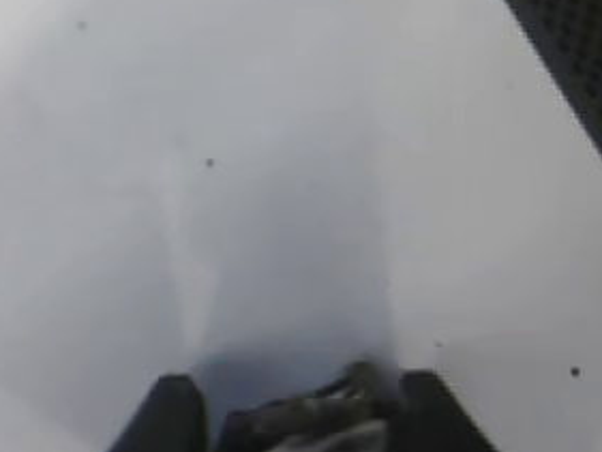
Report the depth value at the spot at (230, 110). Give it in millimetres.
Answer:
The spot at (230, 110) is at a depth of 126 mm.
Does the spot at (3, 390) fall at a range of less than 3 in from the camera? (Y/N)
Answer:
N
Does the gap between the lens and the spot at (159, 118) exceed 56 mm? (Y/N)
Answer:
Y
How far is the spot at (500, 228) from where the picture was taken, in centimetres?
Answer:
The distance from the camera to the spot at (500, 228) is 13.4 cm.
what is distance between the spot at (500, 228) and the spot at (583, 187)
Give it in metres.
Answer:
The distance separating the spot at (500, 228) and the spot at (583, 187) is roughly 0.012 m.
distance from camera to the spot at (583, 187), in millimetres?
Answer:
From the lens, the spot at (583, 187) is about 136 mm away.
